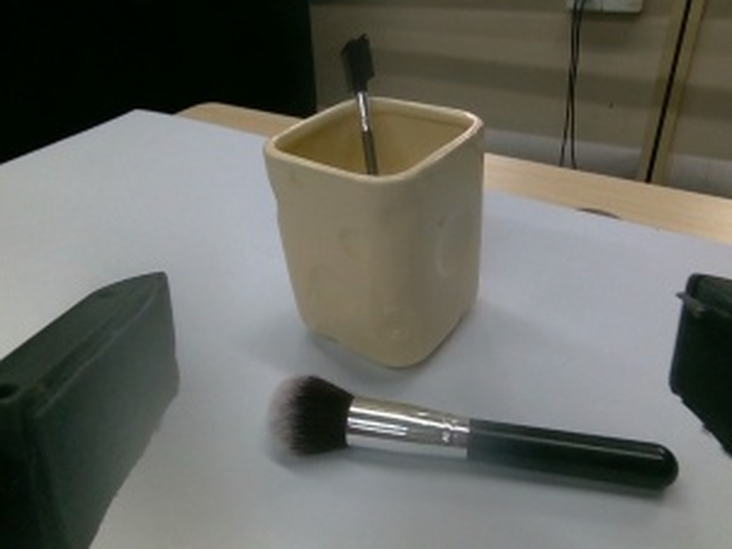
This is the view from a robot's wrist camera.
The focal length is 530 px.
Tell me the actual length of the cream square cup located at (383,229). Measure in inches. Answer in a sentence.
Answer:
In real life, the cream square cup located at (383,229) is about 5.3 inches long.
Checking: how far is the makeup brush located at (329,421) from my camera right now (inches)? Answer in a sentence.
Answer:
Looking through the camera, the makeup brush located at (329,421) is about 8.7 inches away.
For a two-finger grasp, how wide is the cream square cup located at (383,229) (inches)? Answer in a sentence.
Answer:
The real-world width of the cream square cup located at (383,229) is close to 3.8 inches.
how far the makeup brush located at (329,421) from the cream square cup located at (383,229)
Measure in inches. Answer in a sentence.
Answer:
Measured point to point, the makeup brush located at (329,421) and the cream square cup located at (383,229) are 3.3 inches apart.
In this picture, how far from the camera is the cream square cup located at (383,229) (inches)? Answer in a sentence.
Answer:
The cream square cup located at (383,229) appears at a camera distance of 8.3 inches.
